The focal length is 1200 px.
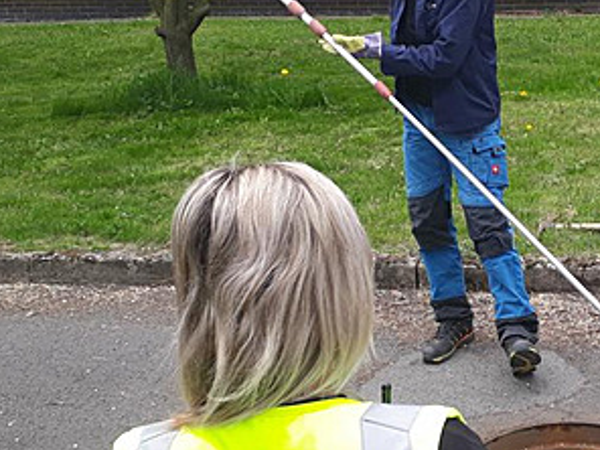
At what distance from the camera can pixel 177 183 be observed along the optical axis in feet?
25.8

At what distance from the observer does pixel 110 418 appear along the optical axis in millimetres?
4941

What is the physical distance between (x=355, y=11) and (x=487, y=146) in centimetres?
1132

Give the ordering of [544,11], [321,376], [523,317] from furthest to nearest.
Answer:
1. [544,11]
2. [523,317]
3. [321,376]

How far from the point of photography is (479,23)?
4848mm

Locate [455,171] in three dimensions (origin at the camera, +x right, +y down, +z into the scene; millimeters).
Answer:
(649, -225, 5010)

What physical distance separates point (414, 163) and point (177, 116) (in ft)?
16.6

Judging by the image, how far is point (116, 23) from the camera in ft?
52.2

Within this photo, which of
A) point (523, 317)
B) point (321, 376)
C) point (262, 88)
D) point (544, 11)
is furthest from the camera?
point (544, 11)

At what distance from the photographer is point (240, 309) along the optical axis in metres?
1.58

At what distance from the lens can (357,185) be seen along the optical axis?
7.43 metres

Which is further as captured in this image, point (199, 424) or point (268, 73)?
point (268, 73)

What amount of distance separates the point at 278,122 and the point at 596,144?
2.61 m

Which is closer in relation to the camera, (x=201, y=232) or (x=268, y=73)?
(x=201, y=232)

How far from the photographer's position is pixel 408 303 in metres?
5.93

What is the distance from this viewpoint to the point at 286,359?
1569 mm

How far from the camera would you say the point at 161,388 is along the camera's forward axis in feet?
16.9

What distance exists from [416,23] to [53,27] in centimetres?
1174

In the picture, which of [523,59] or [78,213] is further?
[523,59]

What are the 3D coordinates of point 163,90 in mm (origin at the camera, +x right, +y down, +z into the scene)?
(-1160, -1144, 10318)

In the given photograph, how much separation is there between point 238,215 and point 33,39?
13970 mm

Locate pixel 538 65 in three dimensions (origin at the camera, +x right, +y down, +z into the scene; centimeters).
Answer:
(224, -149, 1123)

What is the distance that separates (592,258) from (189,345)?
448 cm
